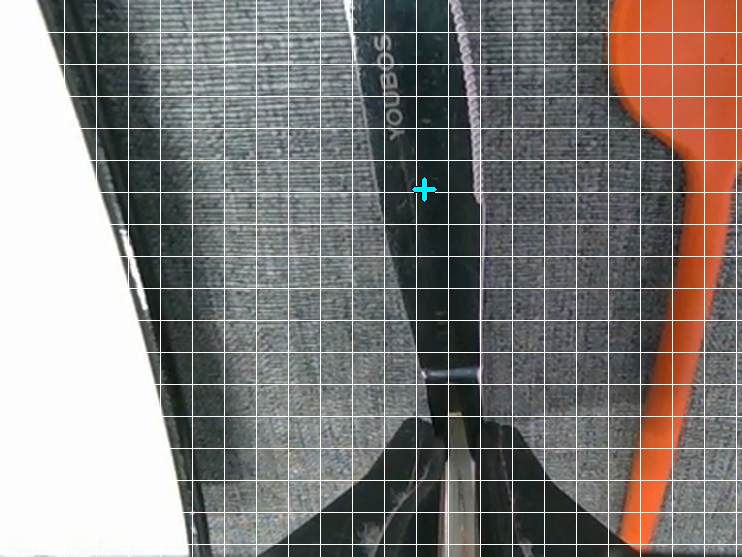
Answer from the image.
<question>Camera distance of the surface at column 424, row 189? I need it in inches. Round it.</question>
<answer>Around 4 in</answer>
